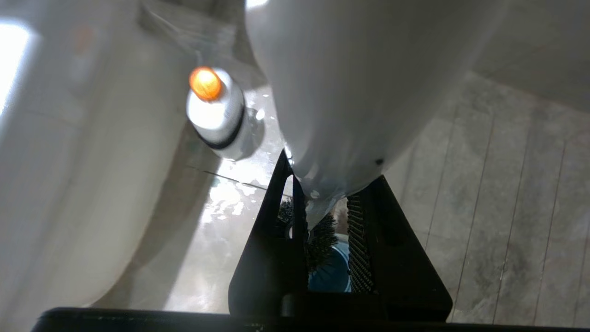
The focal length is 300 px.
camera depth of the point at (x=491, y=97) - 62.3 cm.
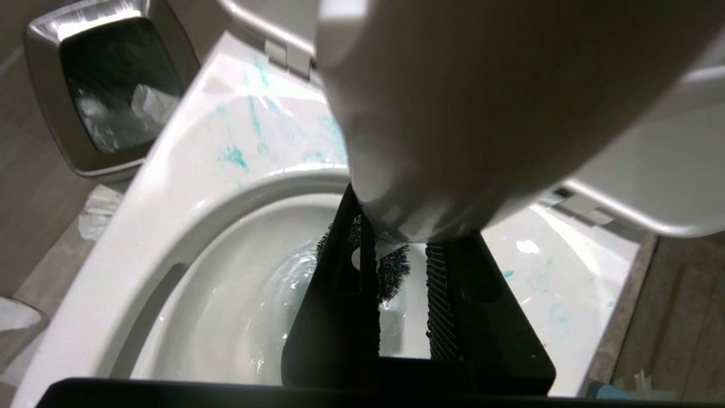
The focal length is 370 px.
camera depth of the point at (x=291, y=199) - 35.3 cm.
